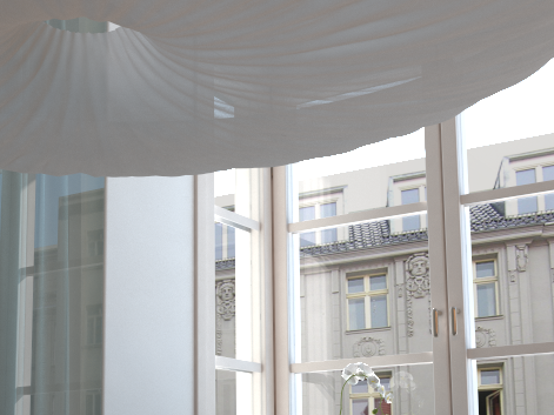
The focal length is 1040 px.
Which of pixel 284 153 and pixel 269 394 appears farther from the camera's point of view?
pixel 269 394

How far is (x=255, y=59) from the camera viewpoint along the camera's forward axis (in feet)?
4.20

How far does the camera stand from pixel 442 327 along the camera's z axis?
349 centimetres

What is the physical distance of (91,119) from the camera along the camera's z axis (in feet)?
4.90

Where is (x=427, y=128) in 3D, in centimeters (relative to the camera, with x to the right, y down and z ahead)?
(53, -27, 370)

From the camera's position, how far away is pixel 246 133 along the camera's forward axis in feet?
5.02

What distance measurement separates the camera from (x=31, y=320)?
2795 mm

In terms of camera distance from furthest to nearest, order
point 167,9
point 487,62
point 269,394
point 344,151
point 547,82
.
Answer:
point 547,82 → point 269,394 → point 344,151 → point 487,62 → point 167,9

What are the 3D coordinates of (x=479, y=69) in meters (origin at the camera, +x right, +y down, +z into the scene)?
(0.27, -0.18, 1.41)

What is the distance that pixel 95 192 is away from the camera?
3112 millimetres

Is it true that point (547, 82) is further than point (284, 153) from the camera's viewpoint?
Yes

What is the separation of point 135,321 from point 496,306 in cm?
6041

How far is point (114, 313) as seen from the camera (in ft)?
10.2

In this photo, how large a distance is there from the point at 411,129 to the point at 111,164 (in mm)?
486

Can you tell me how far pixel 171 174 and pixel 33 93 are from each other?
403 millimetres

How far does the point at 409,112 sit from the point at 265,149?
24 centimetres

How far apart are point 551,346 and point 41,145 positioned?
219 centimetres

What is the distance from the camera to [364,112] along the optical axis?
1481mm

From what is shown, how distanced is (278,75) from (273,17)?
159mm

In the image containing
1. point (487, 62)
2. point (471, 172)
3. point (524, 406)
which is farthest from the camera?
point (471, 172)

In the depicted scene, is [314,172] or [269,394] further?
[314,172]

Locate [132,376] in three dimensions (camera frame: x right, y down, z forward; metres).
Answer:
(-0.44, 0.51, 3.12)

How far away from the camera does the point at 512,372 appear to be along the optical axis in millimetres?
60533
